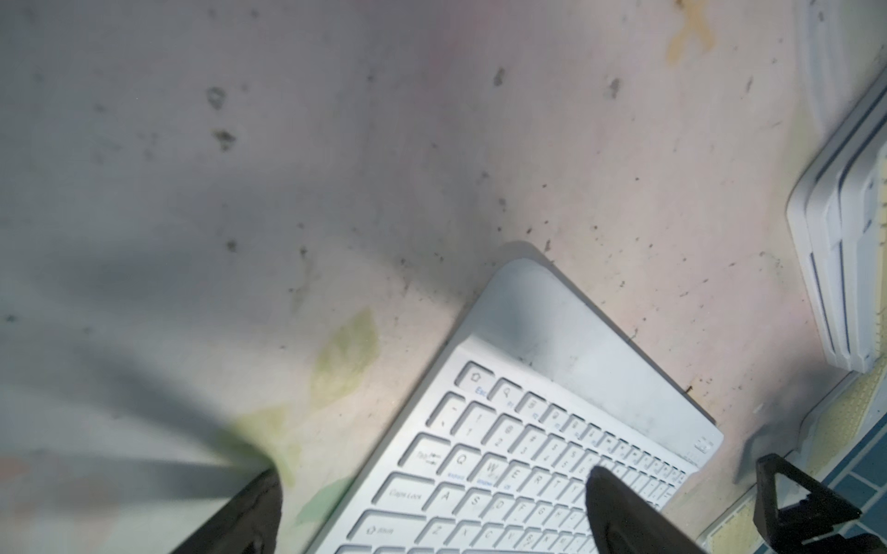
gripper to the white keyboard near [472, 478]: go left or go right?
[A] right
[B] left
=> [A] right
How far does the hand need to go straight ahead to be even with the white keyboard?
[A] 4.4 cm
[B] 1.2 cm
[C] 0.6 cm
[D] 2.3 cm
=> [D] 2.3 cm
how far up or down should you move the gripper, in its own frame, to line up on the white keyboard?
[A] down by 3.7 cm
[B] up by 3.7 cm
=> [A] down by 3.7 cm
